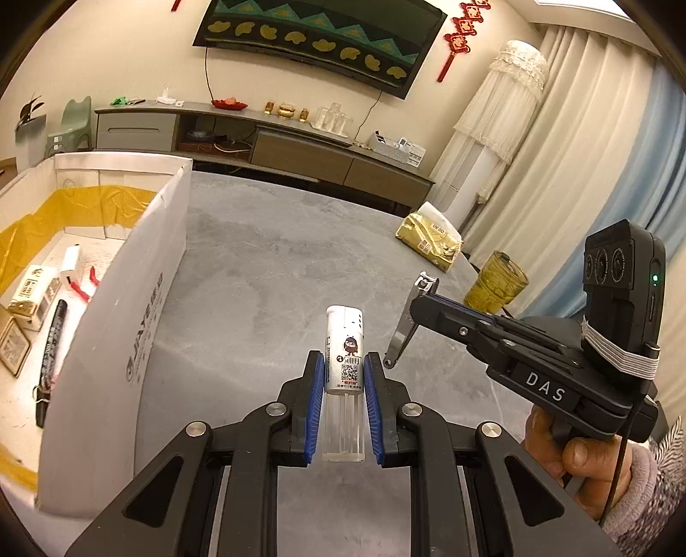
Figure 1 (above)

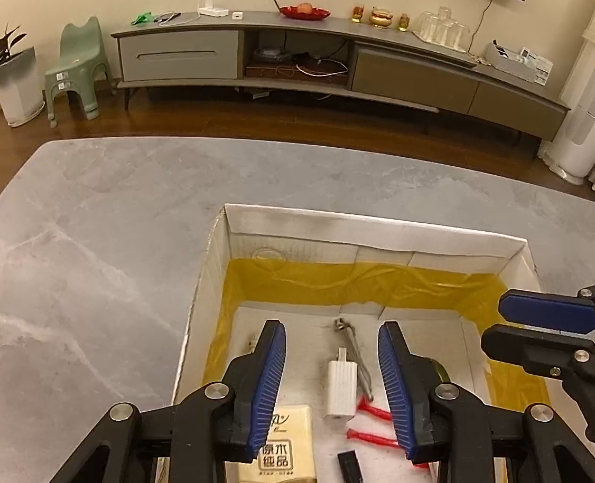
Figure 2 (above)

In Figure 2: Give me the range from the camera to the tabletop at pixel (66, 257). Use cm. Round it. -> approx. 31cm
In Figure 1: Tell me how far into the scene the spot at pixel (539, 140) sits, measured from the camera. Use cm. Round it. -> approx. 122cm
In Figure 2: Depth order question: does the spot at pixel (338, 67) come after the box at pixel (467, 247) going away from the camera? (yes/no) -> yes
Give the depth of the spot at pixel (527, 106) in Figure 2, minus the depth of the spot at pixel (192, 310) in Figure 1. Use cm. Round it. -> 96cm
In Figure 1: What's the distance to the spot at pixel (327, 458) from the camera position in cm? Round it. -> approx. 10cm
